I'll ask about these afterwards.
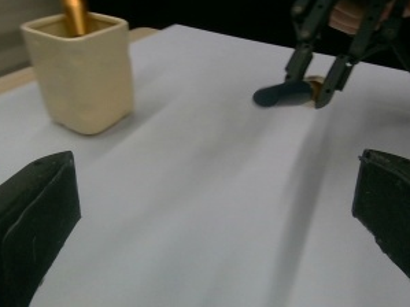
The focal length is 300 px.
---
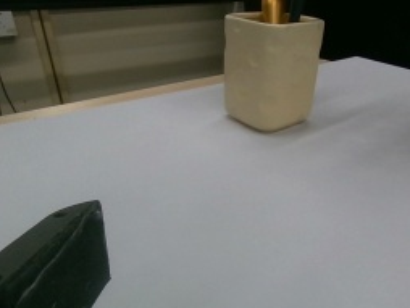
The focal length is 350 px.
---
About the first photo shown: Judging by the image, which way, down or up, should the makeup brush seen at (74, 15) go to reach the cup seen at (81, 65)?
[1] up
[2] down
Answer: 2
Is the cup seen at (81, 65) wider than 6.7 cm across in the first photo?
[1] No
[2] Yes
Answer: 2
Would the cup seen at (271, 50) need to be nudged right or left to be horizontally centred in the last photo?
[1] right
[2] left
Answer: 2
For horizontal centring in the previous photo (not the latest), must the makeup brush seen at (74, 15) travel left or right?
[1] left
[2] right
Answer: 2
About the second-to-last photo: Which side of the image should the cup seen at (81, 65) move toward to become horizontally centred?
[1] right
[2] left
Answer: 1
